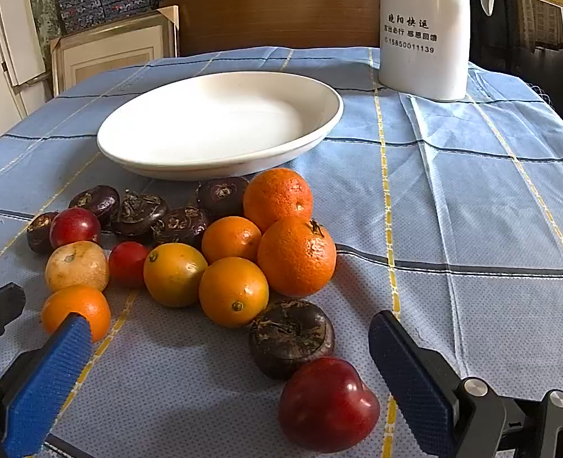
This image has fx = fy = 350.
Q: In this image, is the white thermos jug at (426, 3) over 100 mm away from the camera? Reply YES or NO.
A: YES
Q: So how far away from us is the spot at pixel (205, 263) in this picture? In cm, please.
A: 19.3 cm
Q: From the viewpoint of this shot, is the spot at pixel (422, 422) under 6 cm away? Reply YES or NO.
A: NO
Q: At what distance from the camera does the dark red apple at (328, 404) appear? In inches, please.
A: 4.6 in
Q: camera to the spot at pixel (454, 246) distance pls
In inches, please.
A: 8.7 in
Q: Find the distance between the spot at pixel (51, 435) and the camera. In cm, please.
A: 12.4 cm
